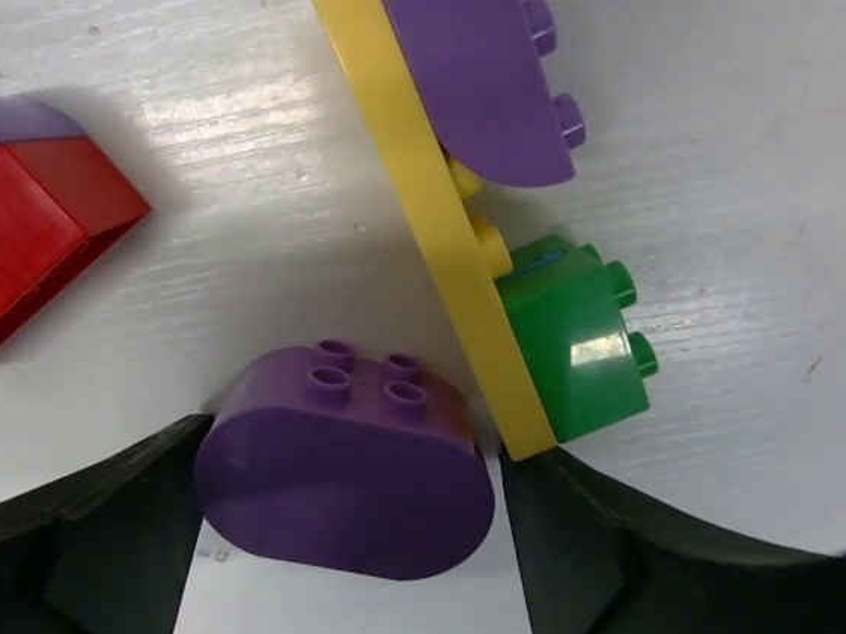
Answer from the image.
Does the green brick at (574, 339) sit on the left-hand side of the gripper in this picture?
no
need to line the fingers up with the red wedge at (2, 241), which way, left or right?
Measured against the claw, the red wedge at (2, 241) lies left.
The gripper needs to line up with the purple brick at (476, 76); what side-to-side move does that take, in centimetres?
The left/right displacement of the purple brick at (476, 76) relative to the tool tip is 2.1 cm to the right.
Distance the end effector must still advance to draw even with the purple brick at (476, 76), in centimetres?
For the fingertips to be even with the purple brick at (476, 76), the arm must advance 1.2 cm.
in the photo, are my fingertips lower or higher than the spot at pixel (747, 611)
The fingertips are higher in the photo.
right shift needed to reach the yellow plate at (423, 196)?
yes
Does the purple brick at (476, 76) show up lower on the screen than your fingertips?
No.
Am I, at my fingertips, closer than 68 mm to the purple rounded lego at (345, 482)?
yes
